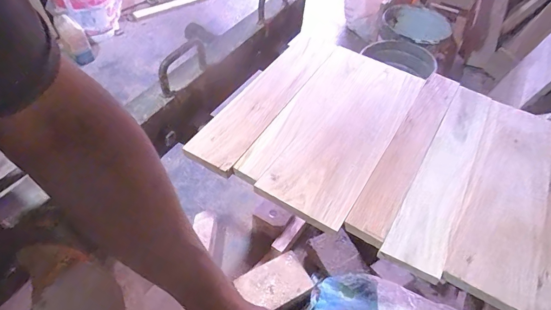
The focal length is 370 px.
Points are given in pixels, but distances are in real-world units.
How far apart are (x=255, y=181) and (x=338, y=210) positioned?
143 mm

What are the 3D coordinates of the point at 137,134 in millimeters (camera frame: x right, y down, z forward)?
(-116, -17, 311)

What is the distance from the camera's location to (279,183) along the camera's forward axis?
1.966ft

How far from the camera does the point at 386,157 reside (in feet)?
2.210

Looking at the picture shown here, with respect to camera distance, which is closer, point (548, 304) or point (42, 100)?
point (42, 100)

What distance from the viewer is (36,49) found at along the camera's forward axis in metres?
0.250

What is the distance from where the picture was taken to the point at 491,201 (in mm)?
625

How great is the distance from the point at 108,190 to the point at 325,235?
1023 millimetres

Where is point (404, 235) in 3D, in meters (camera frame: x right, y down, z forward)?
(0.194, 0.121, 0.553)

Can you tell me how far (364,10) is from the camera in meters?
2.295

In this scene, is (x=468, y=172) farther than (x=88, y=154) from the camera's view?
Yes

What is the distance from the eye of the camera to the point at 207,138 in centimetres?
66.4

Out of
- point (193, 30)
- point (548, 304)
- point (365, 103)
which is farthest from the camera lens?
point (193, 30)

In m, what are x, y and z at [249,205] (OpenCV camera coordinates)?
(-0.096, 0.186, 1.346)

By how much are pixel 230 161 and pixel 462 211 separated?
39.5 cm

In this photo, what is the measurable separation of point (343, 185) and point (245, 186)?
2.630 ft

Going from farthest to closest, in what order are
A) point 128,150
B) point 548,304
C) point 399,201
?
point 399,201
point 548,304
point 128,150

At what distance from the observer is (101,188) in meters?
0.293

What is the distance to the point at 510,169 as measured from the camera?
664mm

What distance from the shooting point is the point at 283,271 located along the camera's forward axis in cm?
108.6

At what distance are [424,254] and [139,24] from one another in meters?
2.171

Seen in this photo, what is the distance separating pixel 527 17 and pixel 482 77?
38.0 centimetres

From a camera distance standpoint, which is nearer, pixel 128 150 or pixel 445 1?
pixel 128 150
